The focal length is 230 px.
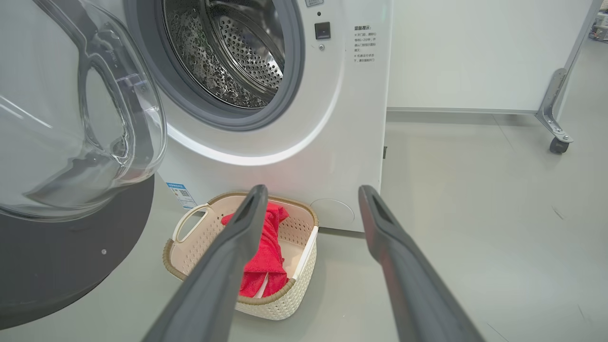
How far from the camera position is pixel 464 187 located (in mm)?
668

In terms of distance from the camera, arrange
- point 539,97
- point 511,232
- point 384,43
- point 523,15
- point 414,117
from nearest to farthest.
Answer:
point 384,43
point 511,232
point 523,15
point 539,97
point 414,117

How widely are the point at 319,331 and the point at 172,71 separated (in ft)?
1.934

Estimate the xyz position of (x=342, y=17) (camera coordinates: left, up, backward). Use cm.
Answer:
(-5.0, 22.3, -29.7)

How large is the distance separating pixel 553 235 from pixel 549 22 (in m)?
0.649

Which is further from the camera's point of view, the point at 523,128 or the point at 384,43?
the point at 523,128

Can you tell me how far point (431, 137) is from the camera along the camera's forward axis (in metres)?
0.897

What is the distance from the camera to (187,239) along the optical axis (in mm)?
493

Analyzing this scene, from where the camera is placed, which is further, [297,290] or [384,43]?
[297,290]

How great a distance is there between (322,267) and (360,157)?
10.67 inches

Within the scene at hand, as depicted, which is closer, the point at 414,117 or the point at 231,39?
the point at 231,39

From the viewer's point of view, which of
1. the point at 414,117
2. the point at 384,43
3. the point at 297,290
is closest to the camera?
the point at 384,43

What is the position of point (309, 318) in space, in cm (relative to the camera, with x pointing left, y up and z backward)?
(-1.3, -25.5, -45.8)

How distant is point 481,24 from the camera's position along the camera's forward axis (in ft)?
2.305

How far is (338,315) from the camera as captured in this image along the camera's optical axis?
45.4cm

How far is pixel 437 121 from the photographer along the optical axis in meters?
0.982

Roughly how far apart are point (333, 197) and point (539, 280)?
0.451 metres

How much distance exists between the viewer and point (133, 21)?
1.259ft

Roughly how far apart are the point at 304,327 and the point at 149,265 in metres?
0.442

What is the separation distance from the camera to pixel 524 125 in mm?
873

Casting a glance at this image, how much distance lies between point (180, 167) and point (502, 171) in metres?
0.924

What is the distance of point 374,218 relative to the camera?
8.8cm

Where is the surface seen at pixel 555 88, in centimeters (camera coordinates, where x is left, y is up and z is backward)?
(-85.2, 34.2, -73.5)
